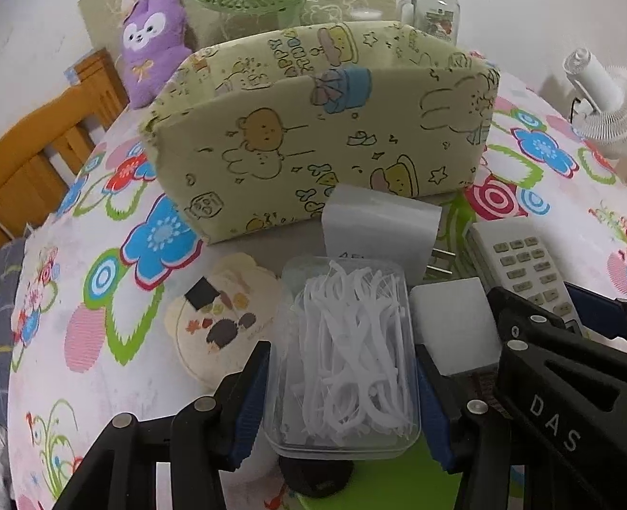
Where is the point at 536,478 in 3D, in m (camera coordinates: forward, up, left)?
(0.042, -0.058, -0.057)

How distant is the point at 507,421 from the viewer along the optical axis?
58mm

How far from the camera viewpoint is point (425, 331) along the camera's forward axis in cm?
12.1

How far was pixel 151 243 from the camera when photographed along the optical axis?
8.28 inches

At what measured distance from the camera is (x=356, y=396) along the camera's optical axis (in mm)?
96

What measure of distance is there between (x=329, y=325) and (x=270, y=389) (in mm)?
35

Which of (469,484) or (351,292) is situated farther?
(351,292)

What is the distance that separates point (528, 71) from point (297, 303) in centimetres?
83.2

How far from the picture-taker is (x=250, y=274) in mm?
170

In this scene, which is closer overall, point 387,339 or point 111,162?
point 387,339

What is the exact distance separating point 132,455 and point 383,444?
80mm

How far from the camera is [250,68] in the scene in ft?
0.735

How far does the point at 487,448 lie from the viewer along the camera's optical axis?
0.165 ft

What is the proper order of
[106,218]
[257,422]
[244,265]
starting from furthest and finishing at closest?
1. [106,218]
2. [244,265]
3. [257,422]

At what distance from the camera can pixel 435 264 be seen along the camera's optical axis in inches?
6.55

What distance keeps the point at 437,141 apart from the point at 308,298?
0.116 meters

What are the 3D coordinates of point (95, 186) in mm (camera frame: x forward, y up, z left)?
(287, 89, 274)

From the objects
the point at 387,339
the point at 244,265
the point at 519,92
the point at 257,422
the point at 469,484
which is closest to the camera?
the point at 469,484

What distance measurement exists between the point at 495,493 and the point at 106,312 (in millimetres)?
242

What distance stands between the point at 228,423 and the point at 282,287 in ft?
0.218

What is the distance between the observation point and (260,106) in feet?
0.384

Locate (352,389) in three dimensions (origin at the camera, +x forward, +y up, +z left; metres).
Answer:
(0.098, -0.049, -0.014)

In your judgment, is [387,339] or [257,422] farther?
[387,339]
